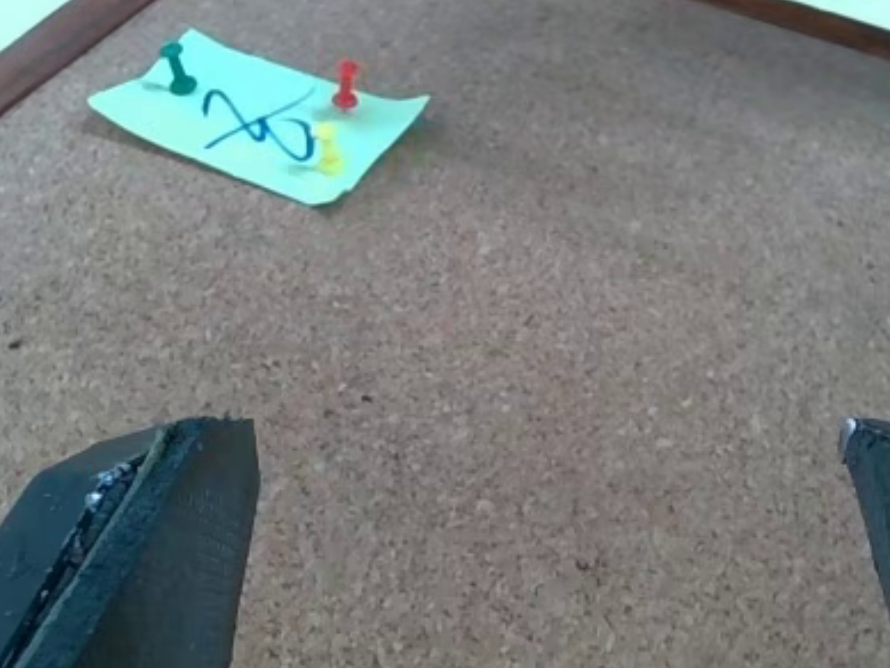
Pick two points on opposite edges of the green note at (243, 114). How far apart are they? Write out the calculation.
True span ≈ 7.9 cm
Edge pixels: (130, 82), (381, 154)
Apparent span = √((381 − 130)² + (154 − 82)²) = 261 px
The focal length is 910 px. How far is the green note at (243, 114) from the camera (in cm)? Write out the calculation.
Depth = focal length × true span / apparent span = 910 × 7.9 / 261 = 27.5 cm
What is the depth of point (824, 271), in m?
0.245
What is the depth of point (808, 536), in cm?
19.1
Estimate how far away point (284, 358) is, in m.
0.208
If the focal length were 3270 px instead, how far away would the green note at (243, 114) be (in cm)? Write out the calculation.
Depth = focal length × true span / apparent span = 3270 × 7.9 / 261 = 99.0 cm
